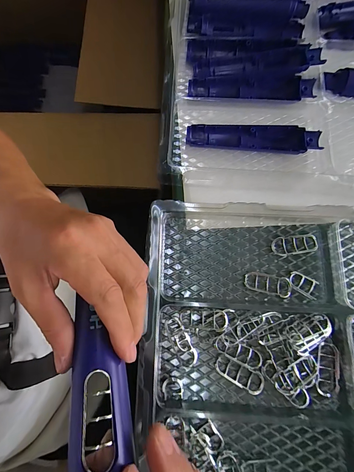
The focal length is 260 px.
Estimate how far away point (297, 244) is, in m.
0.304
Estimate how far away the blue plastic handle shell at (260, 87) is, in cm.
36.3
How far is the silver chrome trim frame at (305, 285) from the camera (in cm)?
30.1
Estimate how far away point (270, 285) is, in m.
0.298
